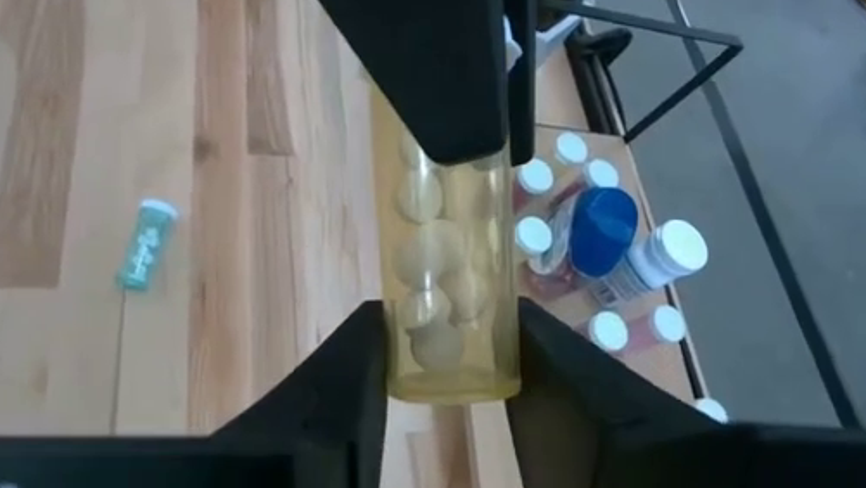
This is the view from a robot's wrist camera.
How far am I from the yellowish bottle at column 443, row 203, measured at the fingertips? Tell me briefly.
Approximately 0.026 meters.
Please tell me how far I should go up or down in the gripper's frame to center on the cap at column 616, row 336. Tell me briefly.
0.144 meters down.
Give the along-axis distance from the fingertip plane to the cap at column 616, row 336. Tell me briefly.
Looks like 0.230 meters.
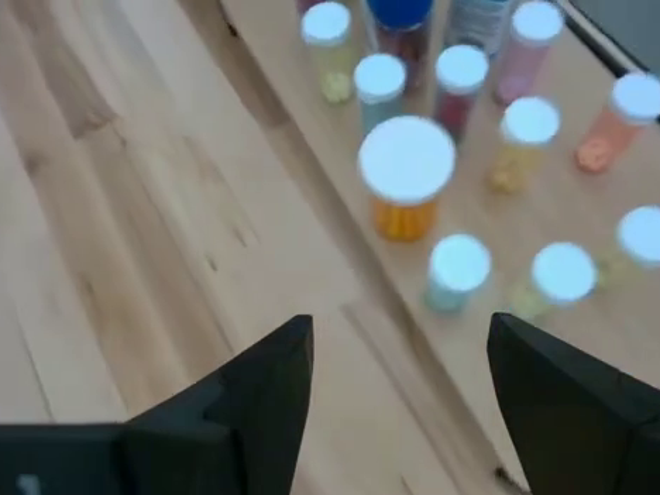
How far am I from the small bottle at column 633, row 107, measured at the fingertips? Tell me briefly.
Approximately 0.191 meters.
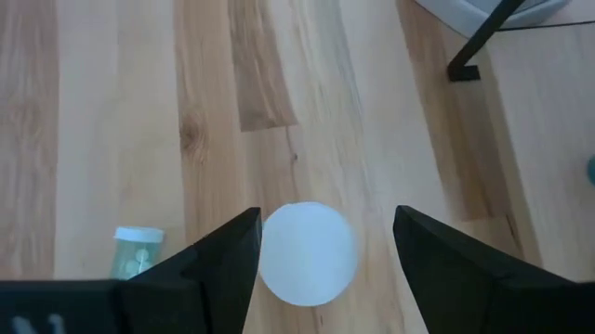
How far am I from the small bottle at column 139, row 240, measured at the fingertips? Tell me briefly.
Approximately 0.129 meters.
